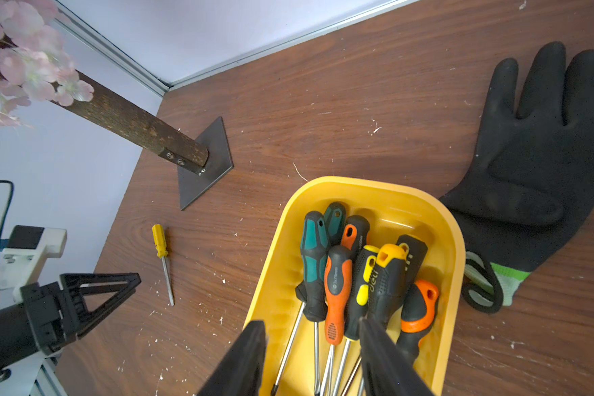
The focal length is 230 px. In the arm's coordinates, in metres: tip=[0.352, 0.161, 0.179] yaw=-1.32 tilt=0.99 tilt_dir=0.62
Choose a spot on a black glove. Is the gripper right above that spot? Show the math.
Black glove: at (529, 168)
Spot straight below the gripper: (388, 325)
Gap right in the image ≈ 0.137 m
Gap up in the image ≈ 0.118 m
Image right, in the arm's axes = (cos(yaw), sin(yaw)) = (cos(-1.32), sin(-1.32)) = (0.248, -0.969)
Image up, in the arm's axes = (-sin(yaw), cos(yaw)) = (0.969, 0.248)
Move = gap right × image right + gap up × image up = 0.137 × (0.248, -0.969) + 0.118 × (0.969, 0.248) = (0.148, -0.103) m
Goal = tip + move = (0.352, 0.161) + (0.148, -0.103) = (0.500, 0.058) m
Distance to move = √(0.148² + (-0.103)²) = 0.180 m
Lined up (within 0.02 m)? 0.180 ≥ 0.02, so no
